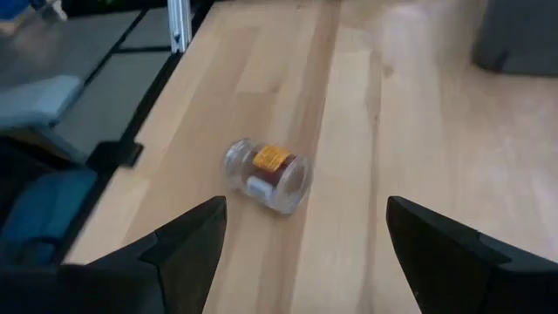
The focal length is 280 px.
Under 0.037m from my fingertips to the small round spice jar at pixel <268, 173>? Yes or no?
no

